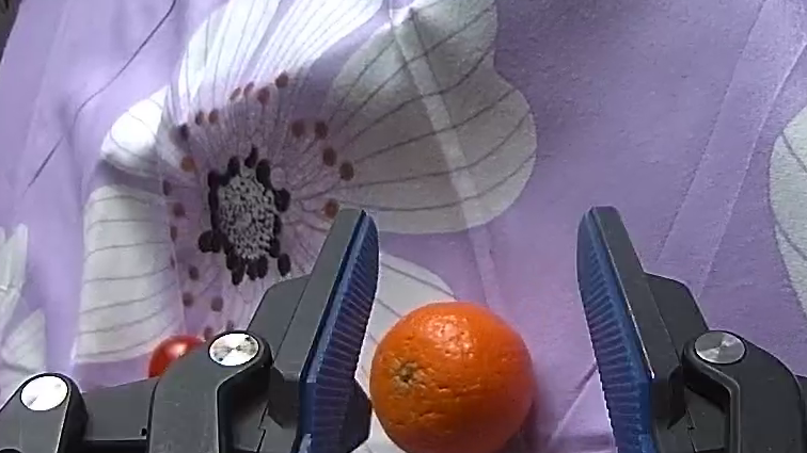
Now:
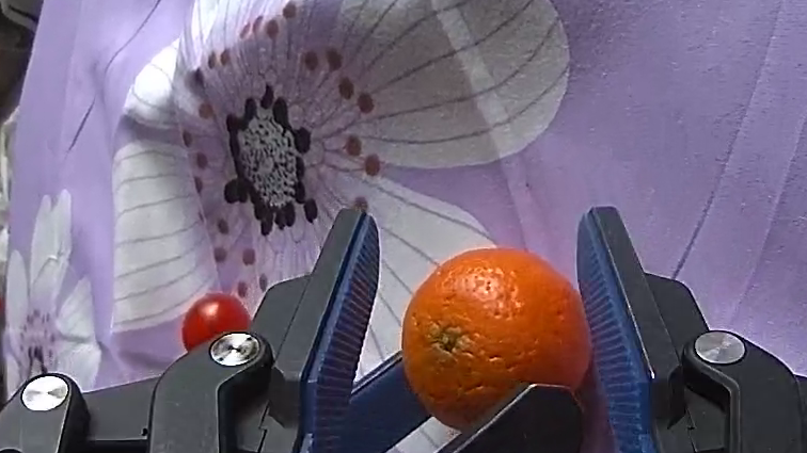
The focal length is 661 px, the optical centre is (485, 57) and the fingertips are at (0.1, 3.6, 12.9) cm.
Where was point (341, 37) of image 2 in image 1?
[330, 110]
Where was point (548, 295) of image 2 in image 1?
[493, 341]
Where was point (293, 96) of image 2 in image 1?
[277, 159]
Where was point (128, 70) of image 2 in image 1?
[102, 117]
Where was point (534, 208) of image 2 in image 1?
[494, 272]
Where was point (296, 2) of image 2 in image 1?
[288, 74]
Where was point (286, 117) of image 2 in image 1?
[269, 178]
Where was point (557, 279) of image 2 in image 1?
[505, 329]
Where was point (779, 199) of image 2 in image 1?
[710, 268]
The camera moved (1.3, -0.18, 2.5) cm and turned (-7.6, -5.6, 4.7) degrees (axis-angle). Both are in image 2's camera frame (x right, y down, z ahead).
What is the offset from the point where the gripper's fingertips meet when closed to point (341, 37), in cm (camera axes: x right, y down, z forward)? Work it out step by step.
Match in image 1: (330, 110)
Lens distortion: small
Without the rotation = (330, 110) rotated by (7.6, 5.6, -4.7) degrees = (398, 32)
Shift in x = 398 − 341 = 57 px
Pixels from centre = 398 − 485 = -87 px
Depth = (focal length × move right − pixels from centre × move ahead) ÷ shift = (661 × 1.3 − (-87) × 2.5) ÷ 57 = (859.3 − (-217.5)) ÷ 57 = 1076.8 ÷ 57 = 18.9 cm
Right of the camera = (x − centre x) × depth ÷ focal length = (341 − 485) × 18.9 ÷ 661 = -4.1 cm
Down from the camera = (y − centre y) × depth ÷ focal length = (37 − 57) × 18.9 ÷ 661 = -0.6 cm
Offset = (right, down, depth) − fingertips = (-4.1, -0.6, 18.9) − (0.1, 3.6, 12.9) = (-4.2, -4.2, 6.0) cm
Between the fingers? no
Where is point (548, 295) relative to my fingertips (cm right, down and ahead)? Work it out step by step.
Match in image 1: (493, 341)
Lens distortion: too large to triangulate
Estimated depth ≈ 12.4 cm
Right of the camera ≈ 1.2 cm
Down from the camera ≈ 4.7 cm
Offset = (right, down, depth) − fingertips = (1.2, 4.7, 12.4) − (0.1, 3.6, 12.9) = (1.1, 1.1, -0.5) cm
Between the fingers? yes
